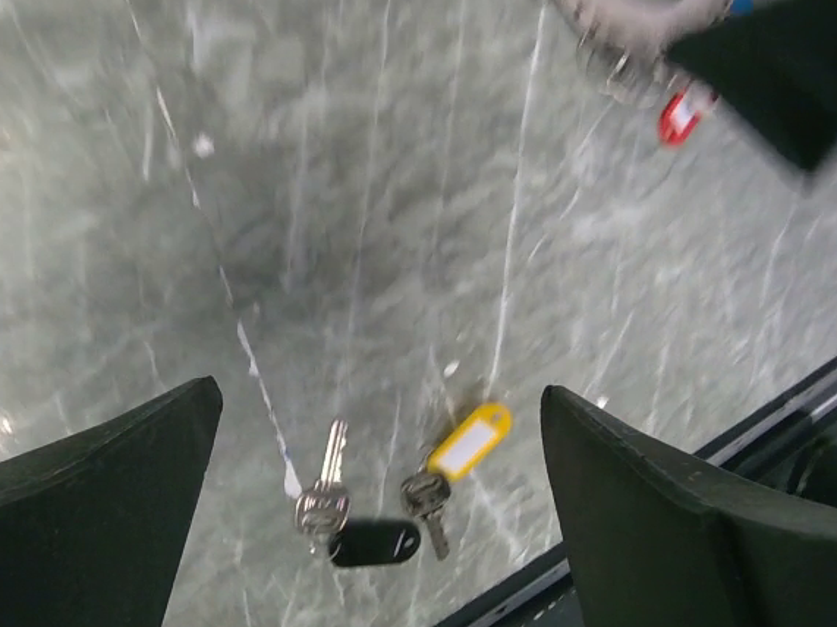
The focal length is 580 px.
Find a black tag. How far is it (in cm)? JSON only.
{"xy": [374, 542], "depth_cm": 26.8}
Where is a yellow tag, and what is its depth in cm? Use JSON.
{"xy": [471, 438], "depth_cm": 27.0}
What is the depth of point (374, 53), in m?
0.22
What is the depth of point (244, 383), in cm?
22.5
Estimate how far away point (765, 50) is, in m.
0.19
